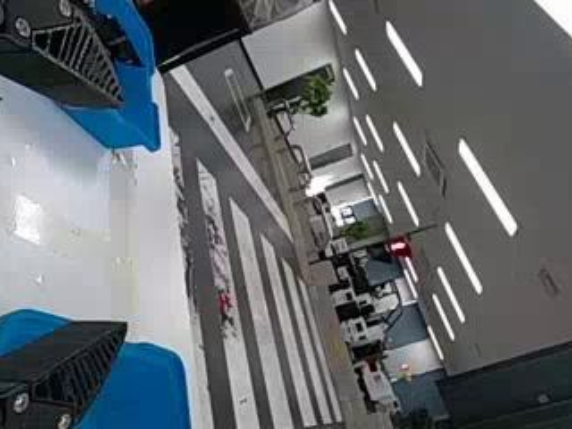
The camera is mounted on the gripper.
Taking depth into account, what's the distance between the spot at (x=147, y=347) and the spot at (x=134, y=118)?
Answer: It comes to 391 millimetres.
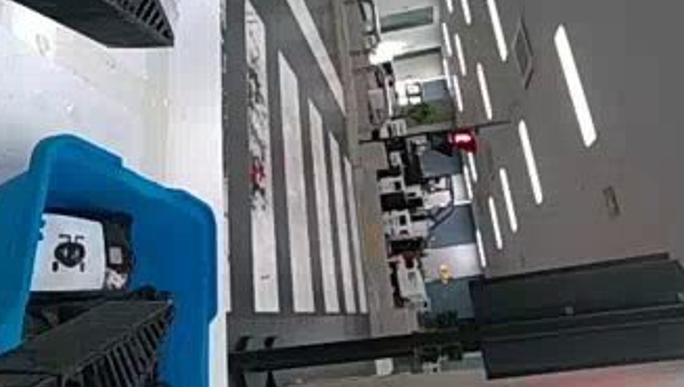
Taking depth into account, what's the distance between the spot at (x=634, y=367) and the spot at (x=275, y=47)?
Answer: It comes to 3322 millimetres.
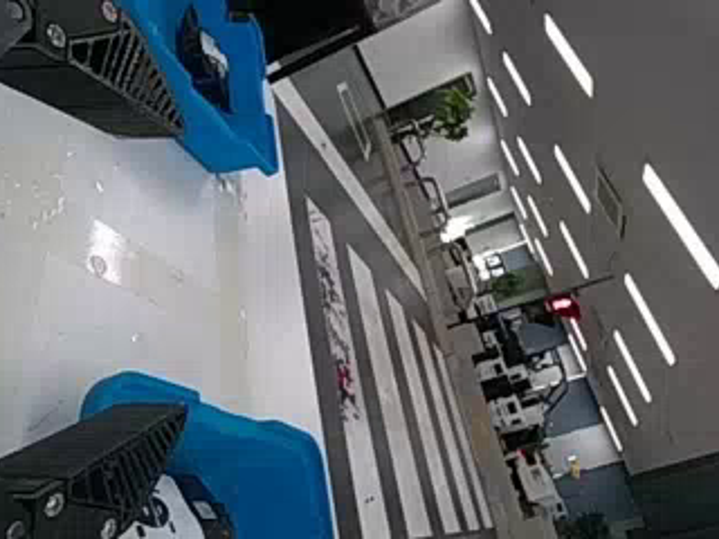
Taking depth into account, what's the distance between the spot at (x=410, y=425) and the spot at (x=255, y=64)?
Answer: It comes to 3621 millimetres.
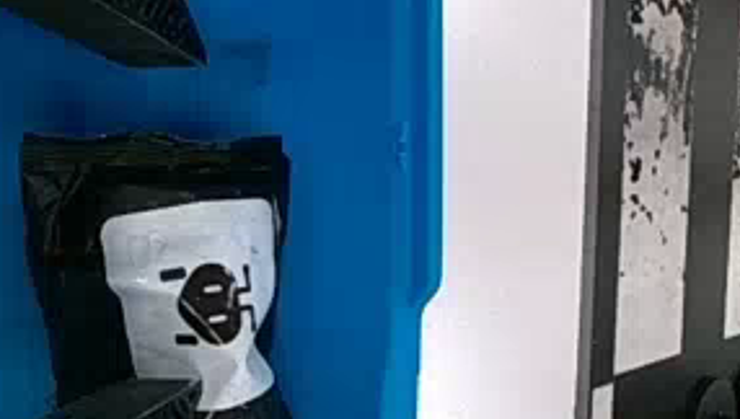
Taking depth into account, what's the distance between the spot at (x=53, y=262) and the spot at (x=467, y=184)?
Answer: It comes to 184 millimetres.
